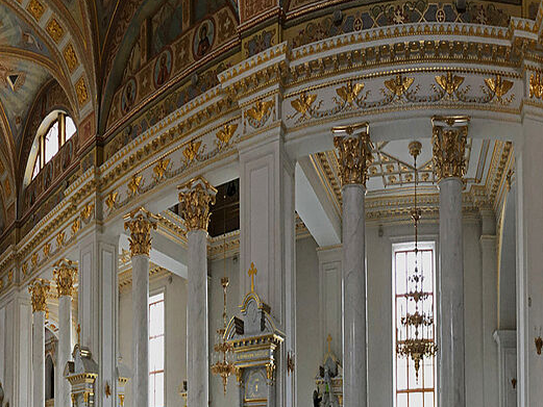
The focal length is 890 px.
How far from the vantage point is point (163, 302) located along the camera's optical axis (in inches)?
1012

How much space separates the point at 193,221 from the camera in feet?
49.3

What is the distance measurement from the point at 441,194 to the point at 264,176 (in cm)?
261

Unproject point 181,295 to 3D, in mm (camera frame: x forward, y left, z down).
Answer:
(24958, 2505, 2567)

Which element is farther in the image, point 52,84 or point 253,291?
point 52,84

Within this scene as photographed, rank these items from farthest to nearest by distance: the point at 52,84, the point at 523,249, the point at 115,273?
1. the point at 52,84
2. the point at 115,273
3. the point at 523,249

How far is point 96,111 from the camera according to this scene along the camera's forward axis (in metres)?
18.2

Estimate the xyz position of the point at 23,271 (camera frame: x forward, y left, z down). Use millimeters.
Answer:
(23762, 6574, 1799)

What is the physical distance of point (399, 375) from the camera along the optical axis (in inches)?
816

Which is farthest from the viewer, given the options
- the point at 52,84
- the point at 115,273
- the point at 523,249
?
the point at 52,84

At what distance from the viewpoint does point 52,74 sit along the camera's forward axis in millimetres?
20069

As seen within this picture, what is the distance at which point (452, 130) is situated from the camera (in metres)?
12.5

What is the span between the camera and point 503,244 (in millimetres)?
18140

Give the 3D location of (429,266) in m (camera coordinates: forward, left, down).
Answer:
(20.89, -3.73, 1.50)

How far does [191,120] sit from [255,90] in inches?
72.5

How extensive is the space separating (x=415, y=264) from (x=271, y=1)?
8.64 m

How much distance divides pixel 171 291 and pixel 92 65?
8897 millimetres

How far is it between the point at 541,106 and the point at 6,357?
1774cm

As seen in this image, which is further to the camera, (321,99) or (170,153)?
(170,153)

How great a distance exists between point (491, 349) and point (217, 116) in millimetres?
9508

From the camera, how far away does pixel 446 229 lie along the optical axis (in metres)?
12.5

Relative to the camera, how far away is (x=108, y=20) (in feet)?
59.2

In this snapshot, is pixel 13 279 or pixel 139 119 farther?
pixel 13 279
